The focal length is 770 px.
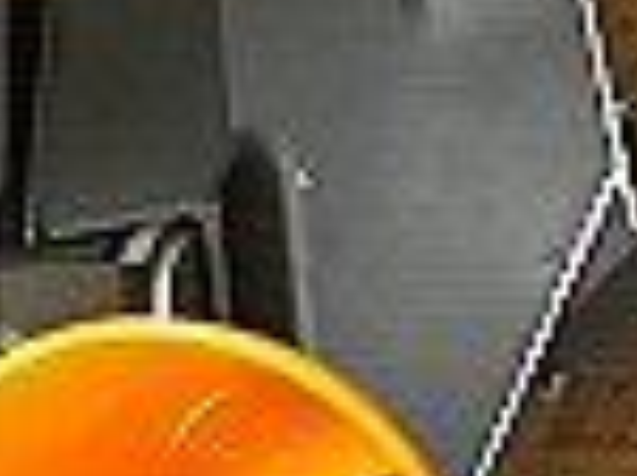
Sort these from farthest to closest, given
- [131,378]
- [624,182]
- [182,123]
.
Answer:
[182,123] > [624,182] > [131,378]

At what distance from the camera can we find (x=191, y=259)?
1.371ft

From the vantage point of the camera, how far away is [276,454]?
0.166 meters

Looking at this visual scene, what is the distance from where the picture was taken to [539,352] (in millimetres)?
407

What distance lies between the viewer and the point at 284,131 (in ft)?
1.565

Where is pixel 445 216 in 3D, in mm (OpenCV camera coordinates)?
(71, -12, 434)

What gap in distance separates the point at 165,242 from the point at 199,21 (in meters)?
0.219

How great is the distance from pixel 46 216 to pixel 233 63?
0.659ft

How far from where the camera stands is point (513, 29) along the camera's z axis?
43.7 centimetres

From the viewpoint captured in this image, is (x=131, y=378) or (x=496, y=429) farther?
(x=496, y=429)

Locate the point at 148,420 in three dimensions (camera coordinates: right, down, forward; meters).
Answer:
(-0.036, 0.038, 0.164)

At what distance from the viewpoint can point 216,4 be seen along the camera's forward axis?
554mm

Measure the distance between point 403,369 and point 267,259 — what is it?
10.1 cm

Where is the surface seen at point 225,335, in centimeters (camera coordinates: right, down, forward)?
(-1.7, 1.7, 13.6)

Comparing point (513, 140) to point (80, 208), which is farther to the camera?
point (80, 208)

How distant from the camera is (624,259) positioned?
0.420 metres

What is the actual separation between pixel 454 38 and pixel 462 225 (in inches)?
4.42

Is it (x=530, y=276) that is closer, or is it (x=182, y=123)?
(x=530, y=276)

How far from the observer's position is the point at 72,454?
15.6 cm

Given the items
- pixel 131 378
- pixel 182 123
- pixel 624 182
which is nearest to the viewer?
pixel 131 378

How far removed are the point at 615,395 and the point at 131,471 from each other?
0.462m

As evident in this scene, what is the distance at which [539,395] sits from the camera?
450mm

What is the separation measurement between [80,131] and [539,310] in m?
0.370
